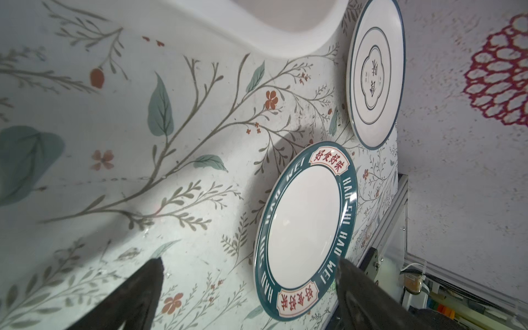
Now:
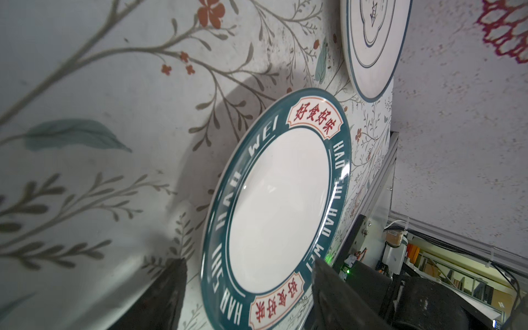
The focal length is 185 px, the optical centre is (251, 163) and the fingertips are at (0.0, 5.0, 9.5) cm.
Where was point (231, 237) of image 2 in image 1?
[270, 233]
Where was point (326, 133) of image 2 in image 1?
[337, 171]
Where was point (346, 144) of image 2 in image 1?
[353, 180]
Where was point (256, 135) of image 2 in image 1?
[291, 168]
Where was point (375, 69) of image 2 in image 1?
[376, 125]
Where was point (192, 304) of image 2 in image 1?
[240, 279]
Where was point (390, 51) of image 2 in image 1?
[388, 113]
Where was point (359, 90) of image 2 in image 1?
[361, 141]
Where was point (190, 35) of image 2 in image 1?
[260, 114]
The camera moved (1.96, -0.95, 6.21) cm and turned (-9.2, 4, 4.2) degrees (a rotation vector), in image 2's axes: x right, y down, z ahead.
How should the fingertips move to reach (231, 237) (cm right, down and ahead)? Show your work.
Match in image 1: (270, 233)
Lens distortion: small
With the camera's turn undone = (270, 233) rotated by (9.2, -4, -4.2) degrees = (260, 199)
Parallax in y = 199 - 237 = -38 px
Pixels from centre = 199 - 163 = 36 px
Depth = (focal length * move down - pixels from centre * move ahead) / parallax = (185 * (-0.95) - 36 * 6.21) / (-38) = (-175.75 - 223.56) / (-38) = -399.31 / (-38) = 10.5 cm
Right of the camera ≈ -1.1 cm
Down from the camera ≈ 3.9 cm
From the fingertips = (right, down, depth) - fingertips = (-1.1, 3.9, 10.5) - (0.0, 5.0, 9.5) = (-1.1, -1.1, 1.0) cm
Would the fingertips close on that exact spot? maybe
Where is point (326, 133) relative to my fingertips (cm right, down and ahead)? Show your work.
Match in image 1: (337, 171)
Lens distortion: small
With the camera's turn undone = (337, 171) rotated by (9.2, -4, -4.2) degrees = (322, 136)
Parallax in x = 322 - 326 = -4 px, too small to triangulate
Depth ≈ 16.2 cm
Right of the camera = (x - centre x) * depth / focal length = (326 - 251) * 16.2 / 185 = 6.6 cm
Down from the camera = (y - centre y) * depth / focal length = (133 - 163) * 16.2 / 185 = -2.6 cm
From the fingertips = (right, down, depth) - fingertips = (6.6, -2.6, 16.2) - (0.0, 5.0, 9.5) = (6.6, -7.6, 6.7) cm
Would the fingertips close on that exact spot? no
